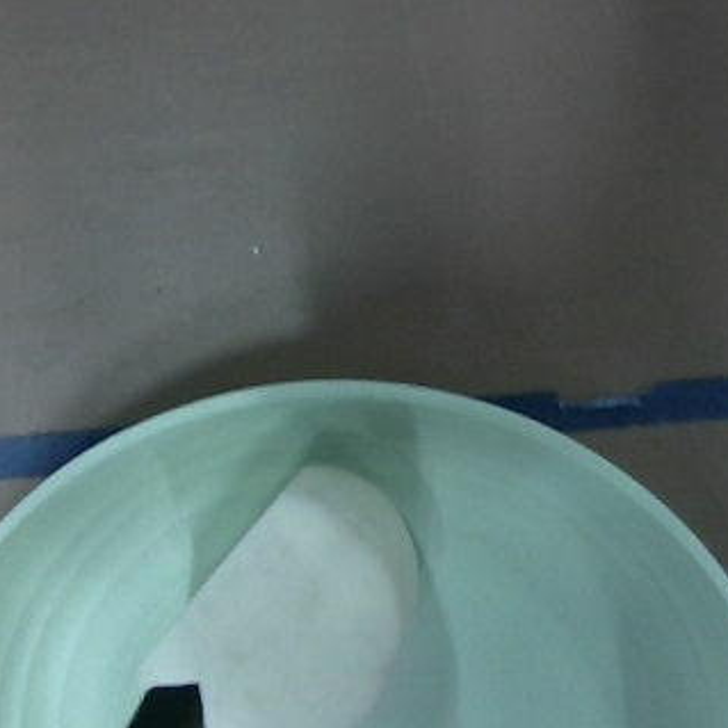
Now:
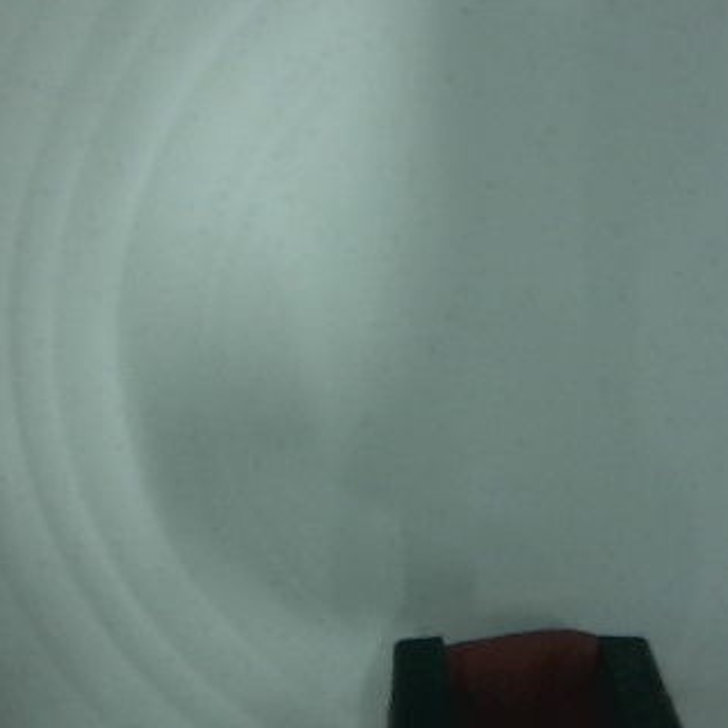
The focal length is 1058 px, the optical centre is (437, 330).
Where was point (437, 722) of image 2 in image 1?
on the gripper
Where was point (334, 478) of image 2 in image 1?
out of view
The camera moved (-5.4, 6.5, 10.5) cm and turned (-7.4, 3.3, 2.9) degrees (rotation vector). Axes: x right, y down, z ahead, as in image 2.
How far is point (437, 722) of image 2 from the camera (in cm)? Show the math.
Match in image 1: it moves with the camera, so can't triangulate
Depth ≈ 12.7 cm
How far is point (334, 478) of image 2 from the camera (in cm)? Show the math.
Match in image 1: out of view, so can't triangulate
Depth ≈ 16.1 cm
